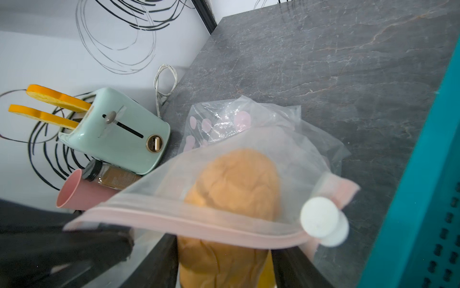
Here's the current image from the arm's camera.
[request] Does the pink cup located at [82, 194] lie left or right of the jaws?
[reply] left
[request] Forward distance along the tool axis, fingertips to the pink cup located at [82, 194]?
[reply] roughly 186mm
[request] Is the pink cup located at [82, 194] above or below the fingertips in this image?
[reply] above
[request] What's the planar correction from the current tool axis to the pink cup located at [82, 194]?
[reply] 297mm to the left / 147mm down
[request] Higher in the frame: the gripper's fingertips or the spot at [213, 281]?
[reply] the gripper's fingertips
